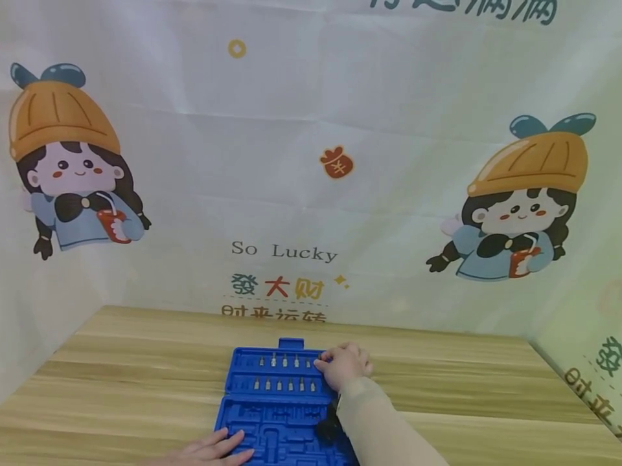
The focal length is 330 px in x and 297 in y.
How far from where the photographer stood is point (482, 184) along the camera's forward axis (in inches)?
23.83

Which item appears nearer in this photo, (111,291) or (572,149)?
(572,149)

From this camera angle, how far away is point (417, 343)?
2.467ft

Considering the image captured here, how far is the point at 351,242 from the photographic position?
666mm

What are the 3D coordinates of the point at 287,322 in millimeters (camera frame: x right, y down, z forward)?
(-55, 236, 788)

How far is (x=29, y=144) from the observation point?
20.77 inches

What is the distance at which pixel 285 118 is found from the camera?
1.768 ft

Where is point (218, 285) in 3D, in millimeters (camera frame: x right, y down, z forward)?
(-205, 129, 733)

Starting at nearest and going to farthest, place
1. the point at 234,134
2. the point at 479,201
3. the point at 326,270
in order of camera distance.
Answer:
the point at 234,134, the point at 479,201, the point at 326,270

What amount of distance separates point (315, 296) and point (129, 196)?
1.470 feet

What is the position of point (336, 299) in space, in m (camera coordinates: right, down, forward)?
(0.057, 0.166, 0.750)

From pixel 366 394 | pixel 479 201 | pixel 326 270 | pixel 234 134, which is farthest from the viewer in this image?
pixel 326 270

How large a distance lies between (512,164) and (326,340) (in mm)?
513

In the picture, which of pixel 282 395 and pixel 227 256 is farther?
pixel 227 256

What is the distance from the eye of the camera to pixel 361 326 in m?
0.794

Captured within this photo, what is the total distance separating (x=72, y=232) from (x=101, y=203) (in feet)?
0.265

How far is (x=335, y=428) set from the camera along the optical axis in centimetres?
49.5

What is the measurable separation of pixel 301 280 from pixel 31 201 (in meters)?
0.512

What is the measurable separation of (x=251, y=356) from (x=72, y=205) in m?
0.478

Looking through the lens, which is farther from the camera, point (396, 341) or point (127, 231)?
point (396, 341)

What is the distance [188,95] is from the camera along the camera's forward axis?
0.519m

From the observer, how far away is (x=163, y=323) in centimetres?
74.2

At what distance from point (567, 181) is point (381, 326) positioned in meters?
0.488
